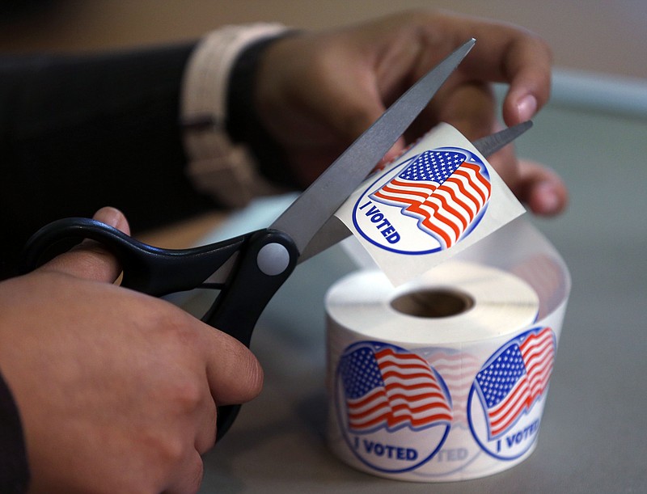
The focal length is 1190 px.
how long the scissors at (258,249) is? Round it. Tell me briefly.
Tip to tip, the scissors at (258,249) measures about 17 cm.
open gripper how much for the roll of stickers? Round it. Tell me briefly.
The roll of stickers has a width of 9 cm.
What's the physical length of the scissors blade at (340,229)? Round it. Tell me briefly.
Judging from the image, the scissors blade at (340,229) is about 9 cm long.
